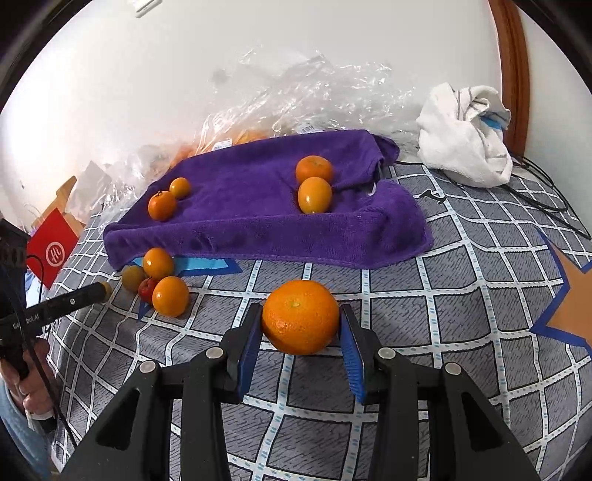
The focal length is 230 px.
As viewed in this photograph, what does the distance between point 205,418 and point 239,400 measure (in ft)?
0.063

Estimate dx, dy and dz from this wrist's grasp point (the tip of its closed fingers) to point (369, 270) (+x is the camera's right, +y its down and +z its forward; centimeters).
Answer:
(4.9, -2.3, 3.0)

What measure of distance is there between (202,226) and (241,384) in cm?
14.5

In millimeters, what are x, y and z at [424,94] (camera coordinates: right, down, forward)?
(234, -298, 306)

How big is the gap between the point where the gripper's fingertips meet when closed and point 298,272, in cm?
4.7

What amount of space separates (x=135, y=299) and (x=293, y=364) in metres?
0.175

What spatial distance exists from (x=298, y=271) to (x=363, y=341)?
0.297ft

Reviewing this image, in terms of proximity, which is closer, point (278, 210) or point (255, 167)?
point (278, 210)

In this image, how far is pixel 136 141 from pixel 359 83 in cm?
61.6

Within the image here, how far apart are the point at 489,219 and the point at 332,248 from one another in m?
0.162

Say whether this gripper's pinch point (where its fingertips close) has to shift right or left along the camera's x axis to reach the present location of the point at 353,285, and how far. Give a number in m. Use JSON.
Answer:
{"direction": "right", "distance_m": 0.035}

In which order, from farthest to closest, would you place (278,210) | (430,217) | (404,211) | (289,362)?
1. (278,210)
2. (430,217)
3. (404,211)
4. (289,362)

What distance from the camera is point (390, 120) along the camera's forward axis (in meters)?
0.328

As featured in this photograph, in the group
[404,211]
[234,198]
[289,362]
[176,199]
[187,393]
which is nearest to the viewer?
[187,393]

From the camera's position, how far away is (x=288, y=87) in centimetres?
35.6

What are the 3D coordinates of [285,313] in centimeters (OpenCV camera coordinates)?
(-0.7, 2.8, 10.2)

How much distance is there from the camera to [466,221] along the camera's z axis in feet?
0.534

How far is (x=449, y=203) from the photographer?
6.98 inches

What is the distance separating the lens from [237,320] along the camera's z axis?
0.150 m

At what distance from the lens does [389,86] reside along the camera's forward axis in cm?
29.6

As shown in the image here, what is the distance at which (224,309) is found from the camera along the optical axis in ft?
0.521

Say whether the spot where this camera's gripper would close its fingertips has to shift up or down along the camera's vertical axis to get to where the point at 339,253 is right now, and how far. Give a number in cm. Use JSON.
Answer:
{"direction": "up", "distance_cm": 3.5}

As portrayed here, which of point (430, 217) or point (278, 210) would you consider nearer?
point (430, 217)

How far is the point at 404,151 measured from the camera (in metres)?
0.291

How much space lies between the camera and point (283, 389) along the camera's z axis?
0.110m

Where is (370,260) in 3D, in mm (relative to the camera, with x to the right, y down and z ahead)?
(50, 6, 157)
